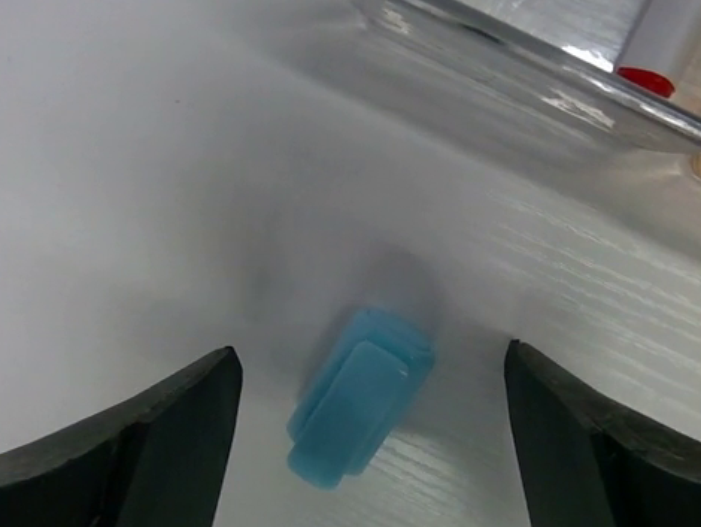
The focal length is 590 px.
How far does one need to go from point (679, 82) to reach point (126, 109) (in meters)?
0.134

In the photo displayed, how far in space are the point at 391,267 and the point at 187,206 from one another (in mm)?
56

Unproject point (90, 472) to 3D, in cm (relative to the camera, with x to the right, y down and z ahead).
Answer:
(-3.5, 2.8, 8.0)

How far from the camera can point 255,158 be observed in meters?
0.154

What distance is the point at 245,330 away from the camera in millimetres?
162

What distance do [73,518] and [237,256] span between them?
0.090m

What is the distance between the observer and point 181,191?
0.522ft

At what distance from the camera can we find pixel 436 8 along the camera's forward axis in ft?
0.255

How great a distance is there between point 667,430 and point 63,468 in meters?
0.086

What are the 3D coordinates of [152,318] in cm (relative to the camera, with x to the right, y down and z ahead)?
(-5.5, 1.5, 16.7)

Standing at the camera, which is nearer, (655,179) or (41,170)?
(655,179)

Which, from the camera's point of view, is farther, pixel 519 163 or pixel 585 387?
pixel 519 163

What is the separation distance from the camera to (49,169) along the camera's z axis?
165mm

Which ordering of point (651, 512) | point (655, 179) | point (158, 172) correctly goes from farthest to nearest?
point (158, 172) → point (655, 179) → point (651, 512)

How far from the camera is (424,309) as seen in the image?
151 mm

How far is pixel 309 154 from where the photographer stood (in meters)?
0.151

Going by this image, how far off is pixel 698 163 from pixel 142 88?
0.137 meters

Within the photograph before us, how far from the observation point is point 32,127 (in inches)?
6.47

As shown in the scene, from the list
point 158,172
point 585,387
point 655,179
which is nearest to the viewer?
point 585,387

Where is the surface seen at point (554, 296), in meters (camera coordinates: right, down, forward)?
(0.051, 0.008, 0.144)

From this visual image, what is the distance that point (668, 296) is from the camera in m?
0.139

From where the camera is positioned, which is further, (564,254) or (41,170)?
(41,170)

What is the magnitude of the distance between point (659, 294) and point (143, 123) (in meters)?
0.138
